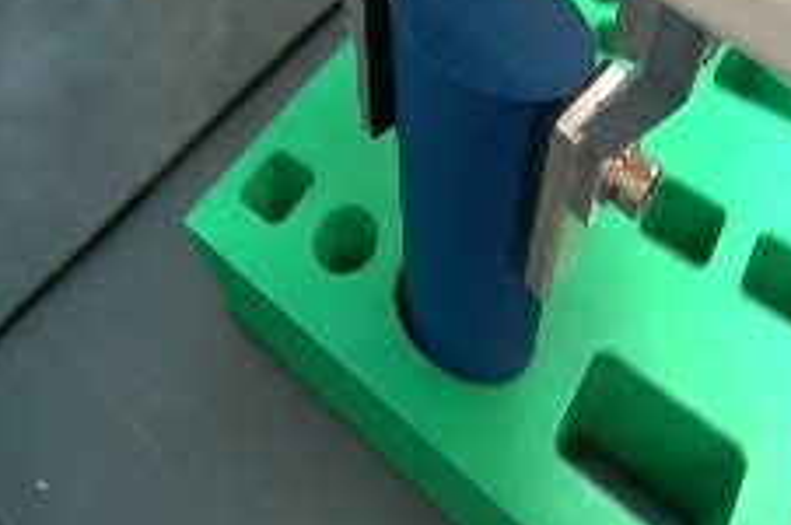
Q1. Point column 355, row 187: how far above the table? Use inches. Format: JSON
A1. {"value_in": 1.9}

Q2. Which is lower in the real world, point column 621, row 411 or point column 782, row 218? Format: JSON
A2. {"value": "point column 621, row 411"}

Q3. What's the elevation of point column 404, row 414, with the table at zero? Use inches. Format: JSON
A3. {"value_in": 1.9}

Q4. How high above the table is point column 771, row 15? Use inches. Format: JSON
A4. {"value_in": 7.1}

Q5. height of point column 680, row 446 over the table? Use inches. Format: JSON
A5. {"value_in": 1.2}

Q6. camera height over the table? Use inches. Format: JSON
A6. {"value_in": 8.5}

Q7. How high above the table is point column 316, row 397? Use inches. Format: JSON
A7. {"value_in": 0.0}

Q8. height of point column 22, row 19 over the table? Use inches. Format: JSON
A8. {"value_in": 2.6}

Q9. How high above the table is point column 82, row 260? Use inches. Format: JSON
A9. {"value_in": 0.0}

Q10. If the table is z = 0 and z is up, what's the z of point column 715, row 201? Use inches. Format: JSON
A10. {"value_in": 2.0}

